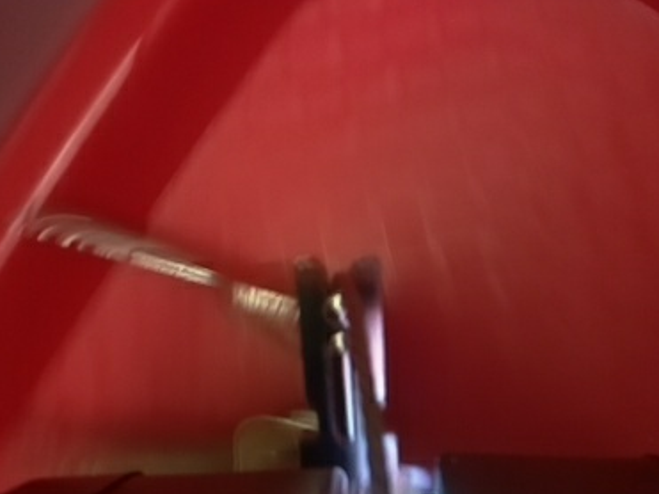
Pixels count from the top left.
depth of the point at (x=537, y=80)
Roughly 10.7 centimeters from the viewpoint.
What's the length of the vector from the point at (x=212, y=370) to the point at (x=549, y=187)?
They're about 6.9 centimeters apart.
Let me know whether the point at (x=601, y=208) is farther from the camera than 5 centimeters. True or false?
true
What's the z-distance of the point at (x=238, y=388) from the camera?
Close to 10.3 centimeters.
